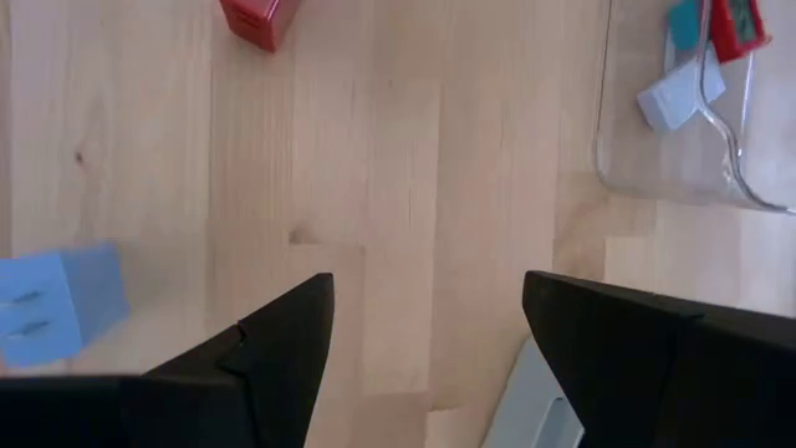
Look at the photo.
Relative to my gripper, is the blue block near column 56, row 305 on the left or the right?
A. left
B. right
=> A
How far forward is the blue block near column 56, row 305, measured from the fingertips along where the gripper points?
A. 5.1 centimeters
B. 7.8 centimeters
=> A
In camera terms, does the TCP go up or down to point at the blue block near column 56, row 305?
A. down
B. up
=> A
